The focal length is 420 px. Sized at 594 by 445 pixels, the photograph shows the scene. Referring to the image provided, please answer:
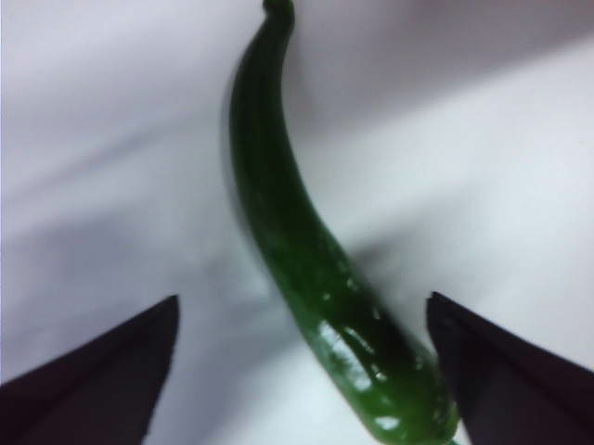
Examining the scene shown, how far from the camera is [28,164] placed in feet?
0.490

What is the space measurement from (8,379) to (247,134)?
0.116 metres

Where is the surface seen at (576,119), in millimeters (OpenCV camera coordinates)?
(118, -45, 183)

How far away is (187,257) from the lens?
0.510 ft

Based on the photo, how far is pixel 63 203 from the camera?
15.0 cm

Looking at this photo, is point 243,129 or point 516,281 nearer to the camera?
point 243,129

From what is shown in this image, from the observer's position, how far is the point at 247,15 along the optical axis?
0.163 metres

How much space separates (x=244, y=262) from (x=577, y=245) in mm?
140

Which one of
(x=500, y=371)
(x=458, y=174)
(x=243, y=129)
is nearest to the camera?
(x=500, y=371)

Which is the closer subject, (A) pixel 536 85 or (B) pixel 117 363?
(B) pixel 117 363

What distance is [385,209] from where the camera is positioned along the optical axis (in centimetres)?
16.6

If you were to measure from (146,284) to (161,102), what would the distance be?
67 mm

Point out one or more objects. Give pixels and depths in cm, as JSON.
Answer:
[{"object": "cucumber", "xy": [316, 278], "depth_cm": 12.8}]

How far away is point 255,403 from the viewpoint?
0.158m

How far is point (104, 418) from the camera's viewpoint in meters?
0.090

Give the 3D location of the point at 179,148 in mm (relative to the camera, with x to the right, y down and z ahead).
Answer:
(-46, -28, 157)

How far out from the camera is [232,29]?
0.531 ft

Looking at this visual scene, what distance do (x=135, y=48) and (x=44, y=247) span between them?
7.9 cm
